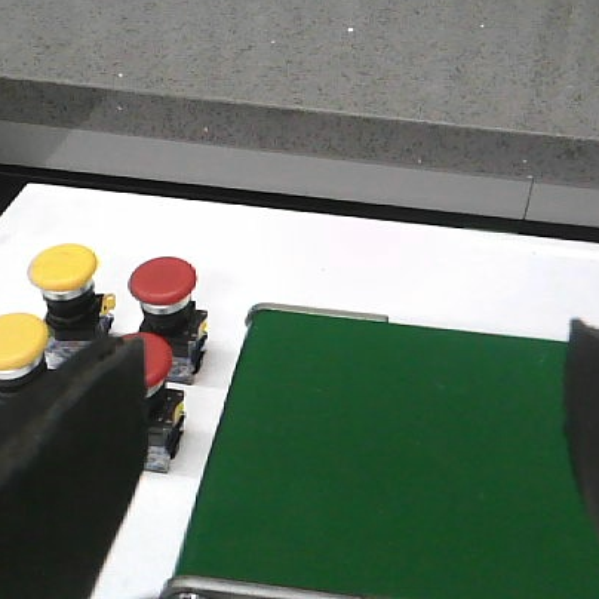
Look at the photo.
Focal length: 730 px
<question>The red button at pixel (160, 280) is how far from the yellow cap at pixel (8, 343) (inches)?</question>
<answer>Roughly 3.3 in.</answer>
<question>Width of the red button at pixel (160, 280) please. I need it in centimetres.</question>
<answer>I'd put it at 3.7 cm.</answer>
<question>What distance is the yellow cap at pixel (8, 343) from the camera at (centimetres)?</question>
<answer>It's 37.4 cm away.</answer>
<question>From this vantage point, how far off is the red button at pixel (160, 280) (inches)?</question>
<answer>Approximately 16.4 in.</answer>
